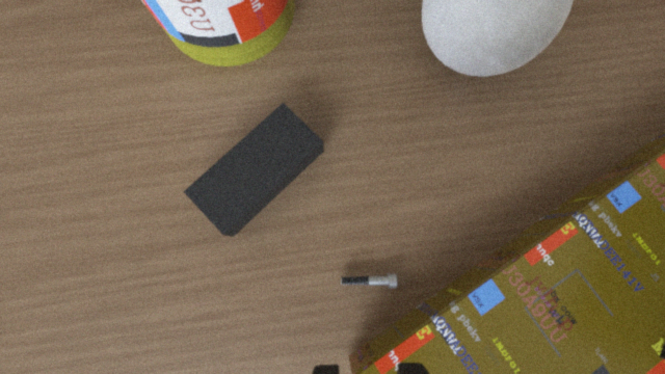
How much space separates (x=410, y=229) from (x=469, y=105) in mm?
65

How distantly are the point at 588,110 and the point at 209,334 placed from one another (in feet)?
0.645

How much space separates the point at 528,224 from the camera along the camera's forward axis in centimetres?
14.2

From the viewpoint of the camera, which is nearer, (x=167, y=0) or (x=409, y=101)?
(x=167, y=0)

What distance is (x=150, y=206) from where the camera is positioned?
142 mm

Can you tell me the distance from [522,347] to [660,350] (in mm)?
48

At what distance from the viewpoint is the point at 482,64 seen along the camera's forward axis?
0.126 metres

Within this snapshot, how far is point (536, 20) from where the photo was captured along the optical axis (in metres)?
0.110

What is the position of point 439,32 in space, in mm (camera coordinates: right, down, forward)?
(41, -60, 126)

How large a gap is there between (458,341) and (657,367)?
6.9 cm

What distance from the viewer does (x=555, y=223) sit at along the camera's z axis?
0.412ft

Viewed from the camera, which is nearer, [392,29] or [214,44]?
[214,44]

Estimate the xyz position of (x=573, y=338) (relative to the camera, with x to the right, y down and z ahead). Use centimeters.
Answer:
(8.4, 5.3, 11.4)

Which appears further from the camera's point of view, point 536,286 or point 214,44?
point 214,44

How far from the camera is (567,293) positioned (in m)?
0.116

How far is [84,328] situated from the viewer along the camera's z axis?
5.22 inches

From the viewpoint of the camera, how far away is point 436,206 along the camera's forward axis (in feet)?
0.470
